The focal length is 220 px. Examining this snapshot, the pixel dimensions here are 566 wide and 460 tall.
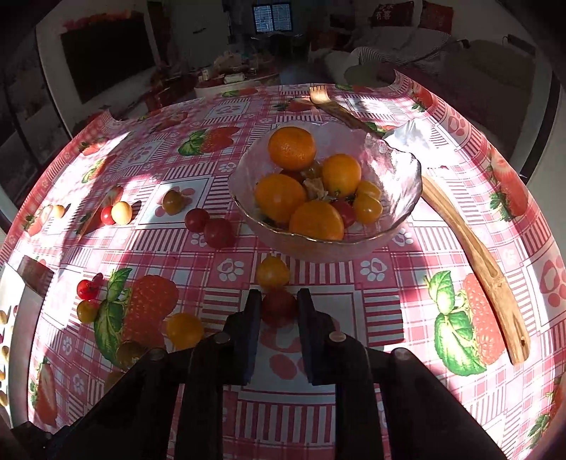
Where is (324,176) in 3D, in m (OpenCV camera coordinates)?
(0.035, -0.049, 0.156)

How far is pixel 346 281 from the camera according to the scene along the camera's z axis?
13.2cm

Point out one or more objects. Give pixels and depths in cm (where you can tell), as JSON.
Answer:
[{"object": "yellow tomato", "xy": [272, 271], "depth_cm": 12.2}, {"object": "glass bowl", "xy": [396, 170]}, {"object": "red cherry tomato", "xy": [278, 307], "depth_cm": 11.4}, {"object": "white napkin", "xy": [410, 138], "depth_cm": 16.7}]

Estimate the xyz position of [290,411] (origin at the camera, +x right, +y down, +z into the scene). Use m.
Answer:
(0.007, 0.090, 0.090)

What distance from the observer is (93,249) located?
0.171m

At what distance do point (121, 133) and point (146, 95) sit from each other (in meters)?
2.873

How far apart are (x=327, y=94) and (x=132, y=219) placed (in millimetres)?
392

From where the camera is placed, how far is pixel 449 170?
0.615 ft

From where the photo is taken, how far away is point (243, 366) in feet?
0.219

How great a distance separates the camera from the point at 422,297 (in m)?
0.117

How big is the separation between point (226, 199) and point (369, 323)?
5.91 inches

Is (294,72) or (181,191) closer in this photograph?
(181,191)

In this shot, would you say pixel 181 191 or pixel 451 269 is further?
pixel 181 191

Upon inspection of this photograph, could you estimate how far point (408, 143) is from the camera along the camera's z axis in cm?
17.1

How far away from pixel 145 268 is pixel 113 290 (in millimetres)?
38

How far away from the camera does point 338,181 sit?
15.1cm

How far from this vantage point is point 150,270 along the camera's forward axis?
0.493ft

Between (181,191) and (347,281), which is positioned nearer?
(347,281)
